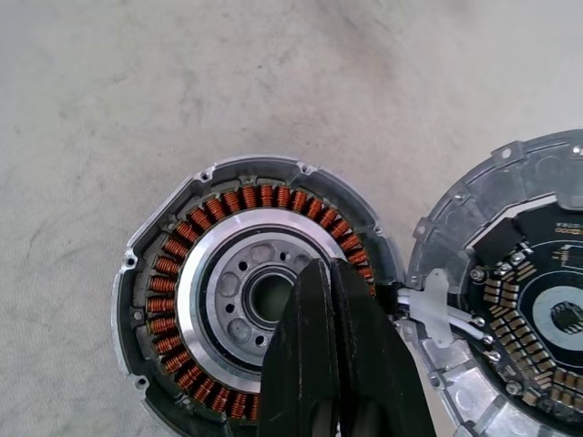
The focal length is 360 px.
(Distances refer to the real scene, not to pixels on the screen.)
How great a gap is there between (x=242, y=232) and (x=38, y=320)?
6.1 centimetres

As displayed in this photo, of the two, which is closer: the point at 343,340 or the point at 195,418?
the point at 343,340

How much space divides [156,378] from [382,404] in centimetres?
6.1

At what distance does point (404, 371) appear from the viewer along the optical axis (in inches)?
2.39

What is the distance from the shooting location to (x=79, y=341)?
0.10 metres

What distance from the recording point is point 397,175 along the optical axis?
0.489 ft

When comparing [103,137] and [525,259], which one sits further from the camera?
[103,137]

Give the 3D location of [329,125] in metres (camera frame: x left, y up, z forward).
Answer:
(-0.017, 0.037, 0.145)

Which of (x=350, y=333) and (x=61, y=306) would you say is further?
(x=61, y=306)

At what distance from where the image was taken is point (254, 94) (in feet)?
0.46

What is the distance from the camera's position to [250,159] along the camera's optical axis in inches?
4.30

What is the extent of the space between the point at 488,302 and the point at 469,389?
0.84 inches

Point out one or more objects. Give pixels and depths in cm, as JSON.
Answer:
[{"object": "motor housing", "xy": [197, 279], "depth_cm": 10.0}, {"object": "lid", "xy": [519, 299], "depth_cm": 8.4}]

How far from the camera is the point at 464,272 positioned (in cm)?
9.0

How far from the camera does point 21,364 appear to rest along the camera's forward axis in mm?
95

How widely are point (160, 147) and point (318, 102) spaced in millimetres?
65

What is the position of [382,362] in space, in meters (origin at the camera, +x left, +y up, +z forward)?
(-0.016, -0.025, 0.060)

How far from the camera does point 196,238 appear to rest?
0.336ft
